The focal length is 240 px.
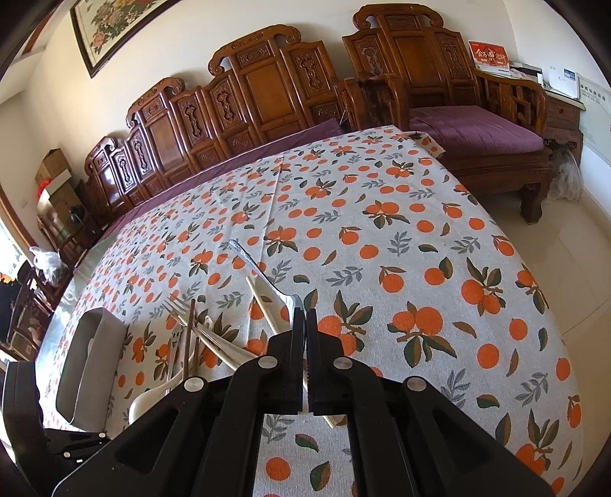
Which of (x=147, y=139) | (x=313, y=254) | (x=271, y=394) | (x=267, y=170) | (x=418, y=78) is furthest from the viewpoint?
(x=147, y=139)

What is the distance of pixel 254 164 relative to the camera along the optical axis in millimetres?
584

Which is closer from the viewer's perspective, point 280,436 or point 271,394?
point 271,394

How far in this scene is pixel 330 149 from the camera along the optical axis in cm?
49.3

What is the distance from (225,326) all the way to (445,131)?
80.5 cm

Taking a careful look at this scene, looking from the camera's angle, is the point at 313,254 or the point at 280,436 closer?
the point at 280,436

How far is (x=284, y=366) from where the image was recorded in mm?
81

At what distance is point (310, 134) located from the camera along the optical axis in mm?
963

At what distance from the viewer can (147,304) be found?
0.323m

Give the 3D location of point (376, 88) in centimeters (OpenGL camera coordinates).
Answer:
(24.3, 56.7, -61.2)

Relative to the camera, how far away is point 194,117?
1.070 metres

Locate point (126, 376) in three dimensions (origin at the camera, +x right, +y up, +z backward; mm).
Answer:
(-252, -167, -230)

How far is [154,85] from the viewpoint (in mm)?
938

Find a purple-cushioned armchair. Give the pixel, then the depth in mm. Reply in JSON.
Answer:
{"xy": [477, 130], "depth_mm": 553}

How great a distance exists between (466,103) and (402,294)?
1.330 meters

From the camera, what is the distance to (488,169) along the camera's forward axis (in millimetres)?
560

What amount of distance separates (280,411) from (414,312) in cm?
15.9

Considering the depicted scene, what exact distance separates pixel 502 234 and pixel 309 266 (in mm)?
235
